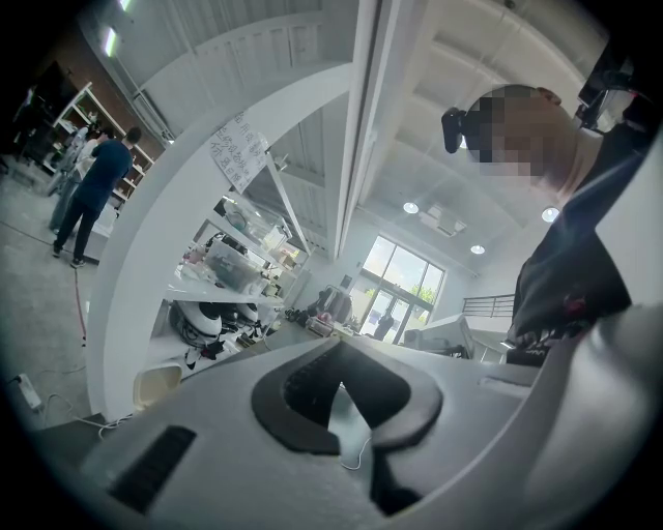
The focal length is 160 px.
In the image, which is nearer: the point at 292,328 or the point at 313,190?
the point at 313,190

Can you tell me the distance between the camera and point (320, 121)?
1.404m

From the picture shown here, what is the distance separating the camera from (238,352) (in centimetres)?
142.6

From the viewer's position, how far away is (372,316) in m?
5.299

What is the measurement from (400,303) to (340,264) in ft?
8.796

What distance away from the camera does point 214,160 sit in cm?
40.1

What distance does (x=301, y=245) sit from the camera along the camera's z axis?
207.7 centimetres

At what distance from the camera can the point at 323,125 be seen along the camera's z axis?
3.909 feet

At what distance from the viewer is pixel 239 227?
841 millimetres

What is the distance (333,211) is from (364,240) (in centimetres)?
320.1

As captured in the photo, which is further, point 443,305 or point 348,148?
point 443,305

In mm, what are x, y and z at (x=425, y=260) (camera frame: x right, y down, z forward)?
(3652, -114, 5828)

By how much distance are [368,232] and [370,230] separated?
0.407 feet

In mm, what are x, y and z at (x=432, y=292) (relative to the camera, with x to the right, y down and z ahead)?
(3919, 1178, 5656)

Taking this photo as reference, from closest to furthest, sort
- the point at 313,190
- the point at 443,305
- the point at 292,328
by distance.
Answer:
the point at 313,190
the point at 292,328
the point at 443,305

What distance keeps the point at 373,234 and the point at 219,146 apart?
223.60 inches

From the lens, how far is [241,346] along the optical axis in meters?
1.593
